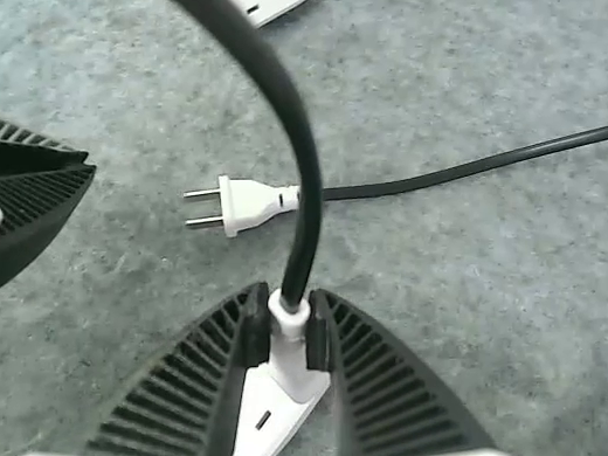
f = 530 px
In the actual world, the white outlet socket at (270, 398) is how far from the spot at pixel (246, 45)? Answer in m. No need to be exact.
About 0.14 metres, straight-line.
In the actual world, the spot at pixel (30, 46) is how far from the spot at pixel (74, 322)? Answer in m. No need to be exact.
About 0.17 metres, straight-line.
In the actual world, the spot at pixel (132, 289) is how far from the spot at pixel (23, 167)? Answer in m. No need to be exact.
About 0.08 metres, straight-line.
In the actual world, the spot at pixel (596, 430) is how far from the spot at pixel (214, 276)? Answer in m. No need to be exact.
About 0.16 metres, straight-line.
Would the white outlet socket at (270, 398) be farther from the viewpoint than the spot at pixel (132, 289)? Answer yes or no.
no
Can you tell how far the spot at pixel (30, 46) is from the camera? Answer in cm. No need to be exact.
It's 29 centimetres away.
